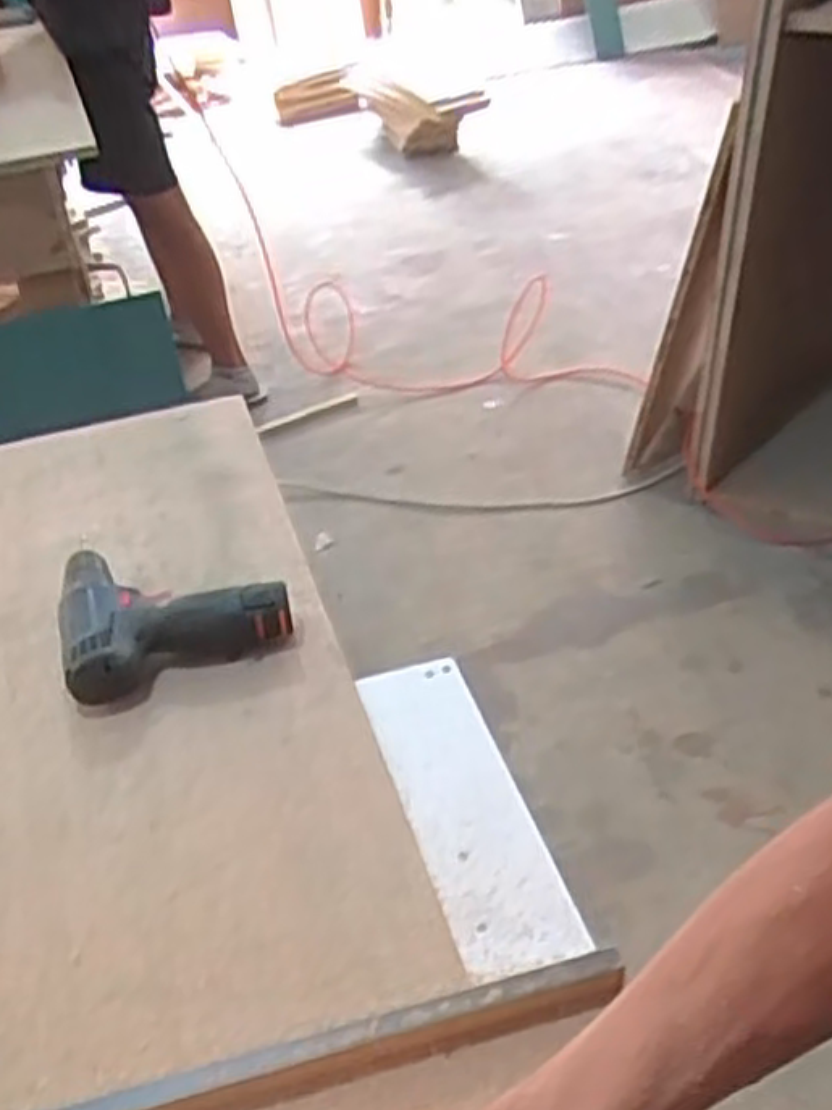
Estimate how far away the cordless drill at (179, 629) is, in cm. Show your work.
Edge pixels: (58, 600), (291, 640)
Actual size ≈ 20.1 cm
Size in the image = √((291 - 58)² + (640 - 600)²) = 236 px
Focal length ≈ 1100 px
Distance = focal length · actual size / size in the image = 1100 · 20.1 / 236 = 93.7 cm
